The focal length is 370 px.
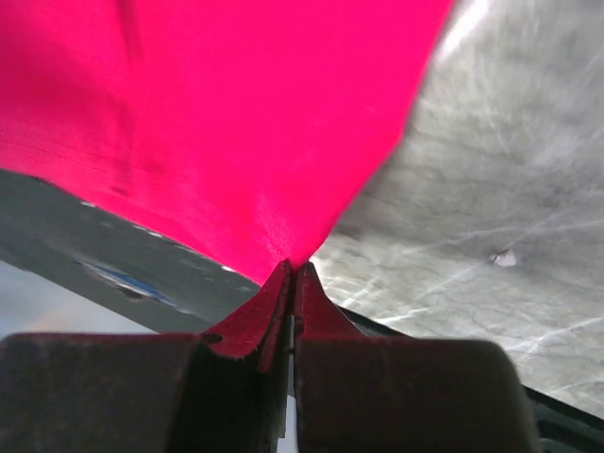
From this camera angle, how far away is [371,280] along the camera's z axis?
189mm

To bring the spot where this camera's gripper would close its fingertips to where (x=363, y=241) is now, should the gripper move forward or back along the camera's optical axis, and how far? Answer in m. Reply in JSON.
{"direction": "forward", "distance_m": 0.025}

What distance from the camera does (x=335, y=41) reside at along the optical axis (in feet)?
0.399

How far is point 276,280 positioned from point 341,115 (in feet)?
0.214

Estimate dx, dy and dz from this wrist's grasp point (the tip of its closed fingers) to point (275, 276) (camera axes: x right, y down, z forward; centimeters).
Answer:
(-0.6, -0.1, -2.3)

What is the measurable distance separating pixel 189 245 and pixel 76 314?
0.752 feet

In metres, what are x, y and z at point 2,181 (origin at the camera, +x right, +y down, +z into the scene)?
(-0.217, -0.030, 0.259)

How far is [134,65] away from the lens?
6.02 inches

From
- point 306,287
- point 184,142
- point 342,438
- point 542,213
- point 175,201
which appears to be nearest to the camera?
point 342,438

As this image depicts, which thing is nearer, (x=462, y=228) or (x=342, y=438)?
(x=342, y=438)

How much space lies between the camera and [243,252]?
0.197m

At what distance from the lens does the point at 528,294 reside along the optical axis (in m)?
0.159

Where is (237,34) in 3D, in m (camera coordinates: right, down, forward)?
(-0.026, -0.067, 0.130)

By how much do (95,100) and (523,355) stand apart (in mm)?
239

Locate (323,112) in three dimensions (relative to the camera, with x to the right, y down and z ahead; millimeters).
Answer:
(5, -42, 139)

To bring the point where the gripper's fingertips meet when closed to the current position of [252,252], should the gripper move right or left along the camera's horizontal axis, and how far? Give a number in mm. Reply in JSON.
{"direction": "left", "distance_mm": 25}

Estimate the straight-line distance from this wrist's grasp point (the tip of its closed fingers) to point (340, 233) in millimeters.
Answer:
37

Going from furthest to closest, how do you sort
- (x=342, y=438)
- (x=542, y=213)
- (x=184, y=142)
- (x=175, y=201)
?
1. (x=175, y=201)
2. (x=184, y=142)
3. (x=542, y=213)
4. (x=342, y=438)

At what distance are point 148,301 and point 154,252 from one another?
0.061m

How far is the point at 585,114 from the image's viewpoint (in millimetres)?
113

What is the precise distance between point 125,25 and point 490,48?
132mm

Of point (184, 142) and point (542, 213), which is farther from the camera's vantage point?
point (184, 142)

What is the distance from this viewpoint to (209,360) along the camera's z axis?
0.040 meters

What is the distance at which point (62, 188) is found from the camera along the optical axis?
9.31 inches

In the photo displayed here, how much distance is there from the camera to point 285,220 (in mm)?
171

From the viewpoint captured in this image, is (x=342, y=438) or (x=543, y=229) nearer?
(x=342, y=438)

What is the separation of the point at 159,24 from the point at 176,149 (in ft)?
0.173
